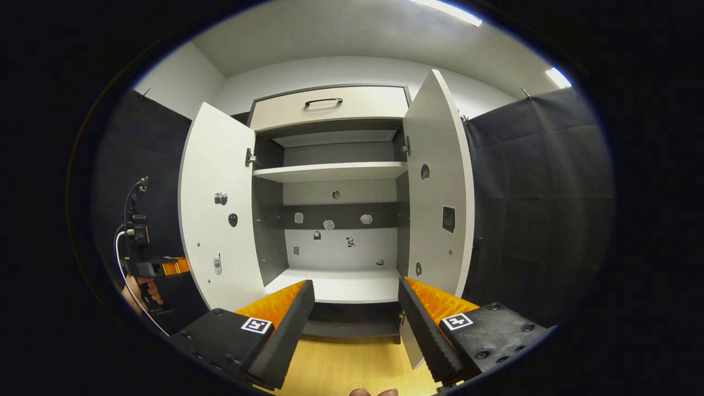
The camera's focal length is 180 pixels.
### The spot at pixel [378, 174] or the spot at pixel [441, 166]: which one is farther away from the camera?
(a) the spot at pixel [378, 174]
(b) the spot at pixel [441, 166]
(a) the spot at pixel [378, 174]

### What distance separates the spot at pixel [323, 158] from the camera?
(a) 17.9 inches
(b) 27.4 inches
(b) 27.4 inches

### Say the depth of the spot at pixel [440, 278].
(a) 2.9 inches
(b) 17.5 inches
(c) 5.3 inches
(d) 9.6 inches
(d) 9.6 inches

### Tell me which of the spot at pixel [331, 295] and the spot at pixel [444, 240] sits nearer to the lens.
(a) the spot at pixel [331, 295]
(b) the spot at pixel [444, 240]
(b) the spot at pixel [444, 240]

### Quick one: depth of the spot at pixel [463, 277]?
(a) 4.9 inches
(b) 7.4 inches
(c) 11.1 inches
(b) 7.4 inches

